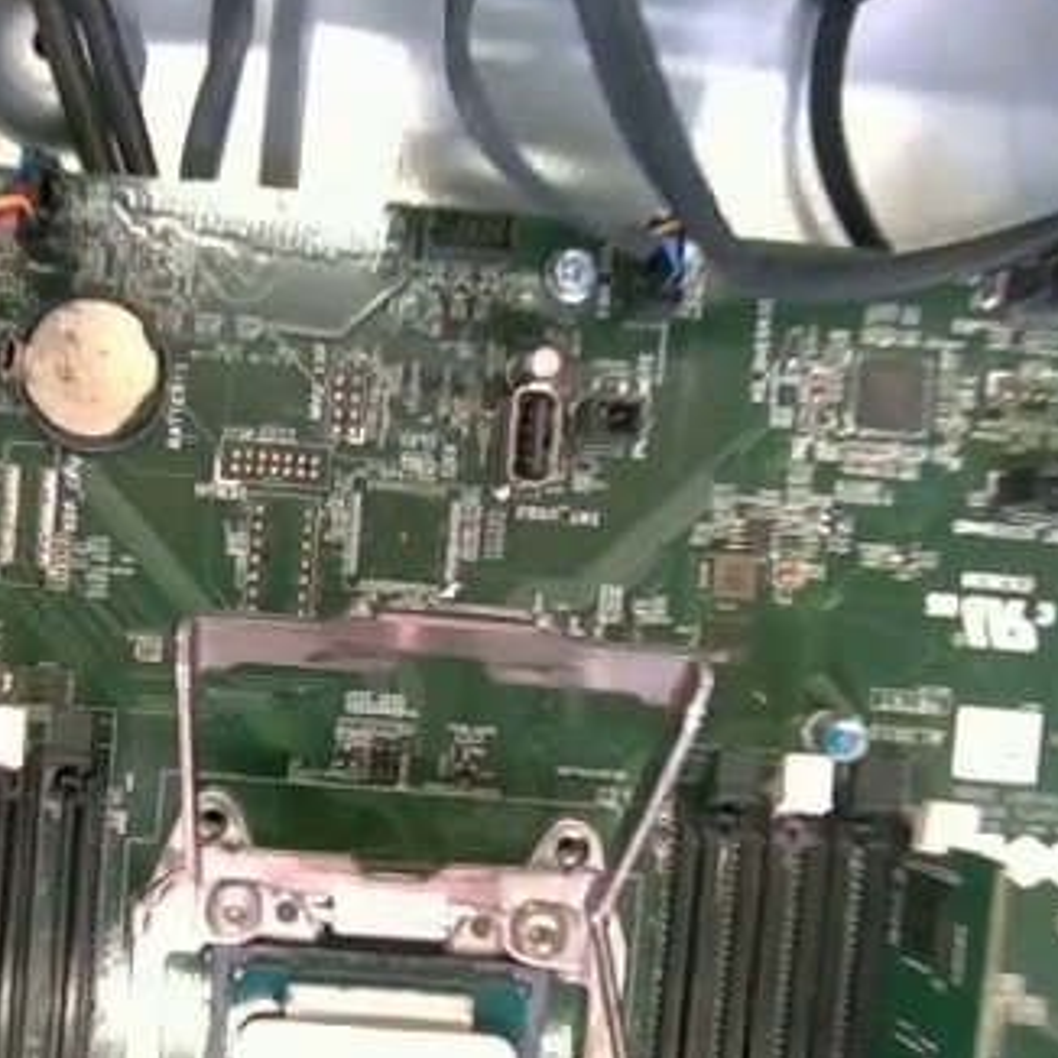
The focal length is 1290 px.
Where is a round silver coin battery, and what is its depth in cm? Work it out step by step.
Location: (92, 368)
Endpoints: (48, 305), (136, 433)
Size in the image = √((136 − 48)² + (433 − 305)²) = 155 px
Real size ≈ 2.3 cm
Distance = focal length × real size / size in the image = 1290 × 2.3 / 155 = 19.1 cm
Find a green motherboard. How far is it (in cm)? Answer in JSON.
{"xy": [871, 537], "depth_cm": 20.3}
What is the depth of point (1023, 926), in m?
0.207
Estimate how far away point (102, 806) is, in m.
0.198
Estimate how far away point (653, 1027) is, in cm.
20.3
